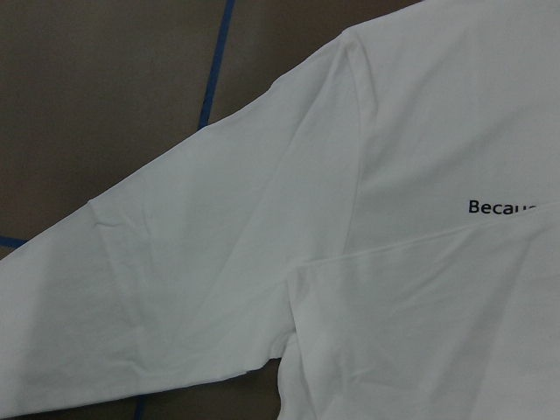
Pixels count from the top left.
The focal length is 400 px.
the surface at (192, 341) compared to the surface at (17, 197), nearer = the surface at (192, 341)
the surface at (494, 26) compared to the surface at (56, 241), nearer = the surface at (494, 26)
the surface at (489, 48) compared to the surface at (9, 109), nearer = the surface at (489, 48)
